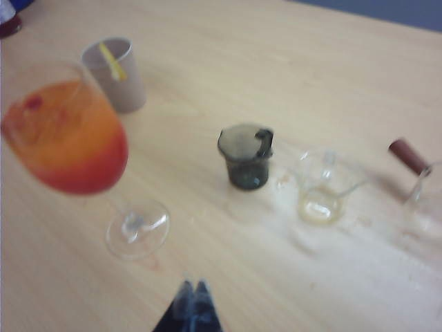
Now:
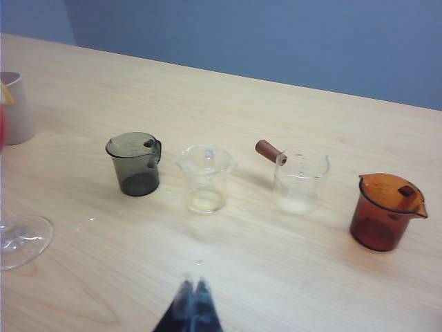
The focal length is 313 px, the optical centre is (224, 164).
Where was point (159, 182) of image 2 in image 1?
[268, 176]
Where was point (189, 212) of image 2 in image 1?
[301, 219]
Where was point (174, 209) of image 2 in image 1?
[284, 213]
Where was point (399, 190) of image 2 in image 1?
out of view
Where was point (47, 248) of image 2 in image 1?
[165, 241]
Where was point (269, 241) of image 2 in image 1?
[394, 273]
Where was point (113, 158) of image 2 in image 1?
[225, 156]
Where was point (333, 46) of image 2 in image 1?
out of view
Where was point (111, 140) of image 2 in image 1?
[222, 132]
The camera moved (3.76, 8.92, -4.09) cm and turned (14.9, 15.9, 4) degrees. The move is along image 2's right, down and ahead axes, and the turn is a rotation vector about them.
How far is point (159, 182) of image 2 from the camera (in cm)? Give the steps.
Same point in image 1: (268, 176)
Lens distortion: small
With the camera's turn undone = (268, 176) rotated by (-14.9, -15.9, -4) degrees = (184, 261)
Parallax in y = 261 - 182 = 79 px
Pixels from centre = 261 - 164 = 97 px
Depth = (focal length × move down - pixels from centre × move ahead) / parallax = (313 × 8.92 - 97 × (-4.09)) / 79 = (2791.96 - (-396.73)) / 79 = 3188.69 / 79 = 40.4 cm
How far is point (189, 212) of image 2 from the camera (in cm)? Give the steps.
Same point in image 1: (301, 219)
Lens distortion: small
With the camera's turn undone = (301, 219) rotated by (-14.9, -15.9, -4) degrees = (222, 303)
Parallax in y = 303 - 212 = 91 px
Pixels from centre = 303 - 164 = 139 px
Depth = (focal length × move down - pixels from centre × move ahead) / parallax = (313 × 8.92 - 139 × (-4.09)) / 91 = (2791.96 - (-568.51)) / 91 = 3360.47 / 91 = 36.9 cm
